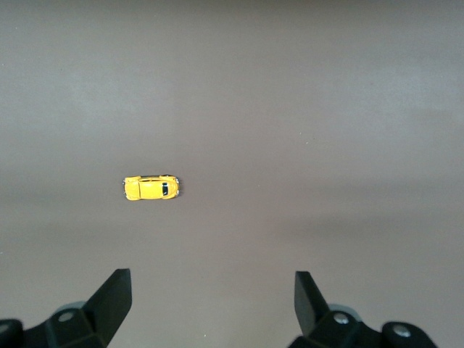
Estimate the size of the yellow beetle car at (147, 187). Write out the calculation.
True span ~ 10.7 cm
Edge pixels: (124, 188), (179, 186)
Apparent span = sqrt((179 - 124)**2 + (188 - 186)**2) = 55 px
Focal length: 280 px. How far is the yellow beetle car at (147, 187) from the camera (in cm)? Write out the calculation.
Depth = focal length * true span / apparent span = 280 * 10.7 / 55 = 54.5 cm
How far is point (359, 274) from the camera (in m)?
0.598
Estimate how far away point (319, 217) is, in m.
0.578
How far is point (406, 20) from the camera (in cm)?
51.7
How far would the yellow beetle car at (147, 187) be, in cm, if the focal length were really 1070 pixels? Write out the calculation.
Depth = focal length * true span / apparent span = 1070 * 10.7 / 55 = 208.2 cm
